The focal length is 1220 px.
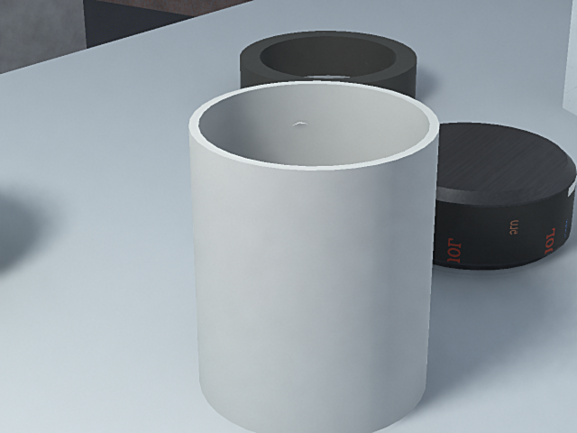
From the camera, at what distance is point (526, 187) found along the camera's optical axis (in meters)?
0.48

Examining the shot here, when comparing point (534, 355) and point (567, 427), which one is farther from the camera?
point (534, 355)

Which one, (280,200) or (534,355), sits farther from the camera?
(534,355)

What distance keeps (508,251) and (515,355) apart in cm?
6.4

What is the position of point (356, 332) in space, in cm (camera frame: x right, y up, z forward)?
(2.1, -3.6, 37.4)

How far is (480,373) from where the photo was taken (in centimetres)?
42.5

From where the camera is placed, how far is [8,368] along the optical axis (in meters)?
0.43

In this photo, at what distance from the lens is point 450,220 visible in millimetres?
483

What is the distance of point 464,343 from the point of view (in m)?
0.44

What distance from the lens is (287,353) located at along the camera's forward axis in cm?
37.6

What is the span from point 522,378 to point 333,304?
0.09 metres

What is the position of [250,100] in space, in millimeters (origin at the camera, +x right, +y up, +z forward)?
(-13, 39, 413)

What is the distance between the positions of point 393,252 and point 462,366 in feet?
0.26

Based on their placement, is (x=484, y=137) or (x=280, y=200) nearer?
(x=280, y=200)

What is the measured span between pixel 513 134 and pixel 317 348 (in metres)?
0.20

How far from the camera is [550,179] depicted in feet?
1.61

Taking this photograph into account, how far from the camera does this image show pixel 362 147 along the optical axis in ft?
1.39
